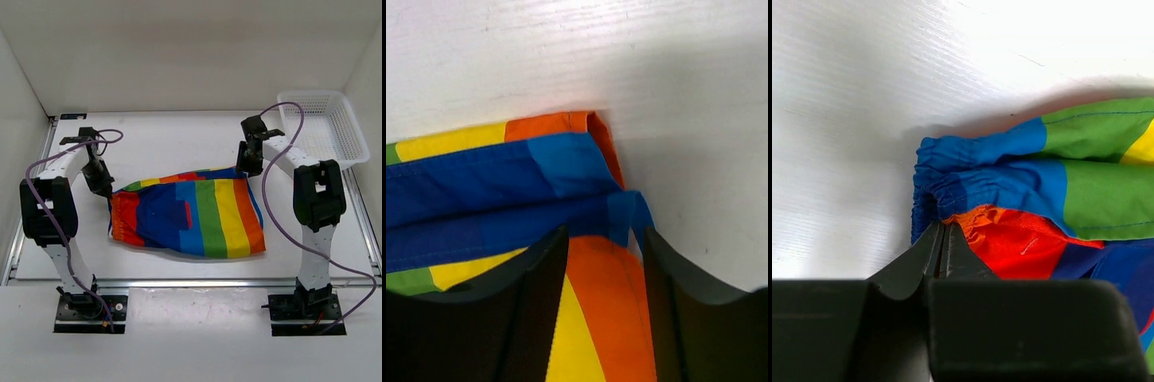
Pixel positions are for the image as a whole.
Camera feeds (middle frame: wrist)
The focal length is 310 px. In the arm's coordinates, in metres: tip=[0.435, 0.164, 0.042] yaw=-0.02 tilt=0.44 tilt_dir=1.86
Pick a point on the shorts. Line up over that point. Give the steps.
Shorts: at (482, 183)
Spot straight below the gripper: (607, 223)
Error right in the image ≈ -0.064 m
Error up in the image ≈ 0.017 m
Image right, in the arm's axes = (cos(yaw), sin(yaw)) = (cos(-0.02), sin(-0.02)) = (1.000, -0.020)
Image up, in the arm's axes = (-sin(yaw), cos(yaw)) = (0.020, 1.000)
Move = error right × image right + error up × image up = -0.064 × (1.000, -0.020) + 0.017 × (0.020, 1.000) = (-0.064, 0.018) m
Target = tip + move = (0.435, 0.164) + (-0.064, 0.018) = (0.371, 0.182) m
Length of the move = √((-0.064)² + 0.018²) = 0.066 m
Lined up before the move (within 0.02 m)? 0.066 ≥ 0.02, so no
